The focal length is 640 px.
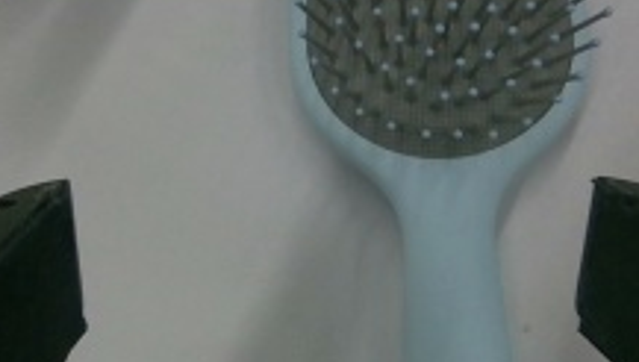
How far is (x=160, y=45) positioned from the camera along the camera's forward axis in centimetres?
18.6

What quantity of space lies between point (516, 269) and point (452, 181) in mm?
35

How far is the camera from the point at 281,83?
18.1 cm

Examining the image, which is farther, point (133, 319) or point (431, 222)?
point (133, 319)

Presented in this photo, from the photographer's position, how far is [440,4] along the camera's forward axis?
147 millimetres

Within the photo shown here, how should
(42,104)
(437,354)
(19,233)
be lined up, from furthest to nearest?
(42,104) → (437,354) → (19,233)

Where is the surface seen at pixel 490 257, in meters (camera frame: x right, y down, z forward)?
(0.039, 0.017, 0.148)

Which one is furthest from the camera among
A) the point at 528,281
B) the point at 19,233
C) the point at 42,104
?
the point at 42,104

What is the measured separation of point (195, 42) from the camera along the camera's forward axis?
0.185 meters

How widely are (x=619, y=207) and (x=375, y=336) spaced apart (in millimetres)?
88

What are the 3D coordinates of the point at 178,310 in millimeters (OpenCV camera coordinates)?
(-38, 34, 169)

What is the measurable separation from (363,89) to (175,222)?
0.213 feet

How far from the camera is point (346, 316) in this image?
165 mm

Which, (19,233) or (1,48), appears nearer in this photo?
(19,233)

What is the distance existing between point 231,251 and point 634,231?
108 millimetres

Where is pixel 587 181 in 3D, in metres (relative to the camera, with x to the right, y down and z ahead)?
(0.068, 0.000, 0.166)

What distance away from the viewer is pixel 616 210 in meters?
0.089

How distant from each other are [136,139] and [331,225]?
6.1cm

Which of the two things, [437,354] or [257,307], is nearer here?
[437,354]

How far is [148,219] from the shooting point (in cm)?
17.5

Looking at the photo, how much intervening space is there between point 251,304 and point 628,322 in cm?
10.0

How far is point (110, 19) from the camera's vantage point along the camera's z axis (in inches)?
7.45

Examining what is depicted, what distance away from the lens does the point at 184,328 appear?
0.549 feet
